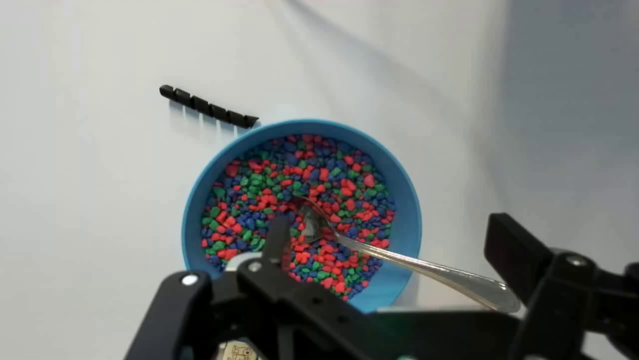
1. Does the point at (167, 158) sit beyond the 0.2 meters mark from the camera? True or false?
true
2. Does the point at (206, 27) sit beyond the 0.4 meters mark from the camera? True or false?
false
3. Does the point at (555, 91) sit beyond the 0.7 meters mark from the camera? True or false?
false
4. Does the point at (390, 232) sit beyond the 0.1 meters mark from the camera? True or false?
true
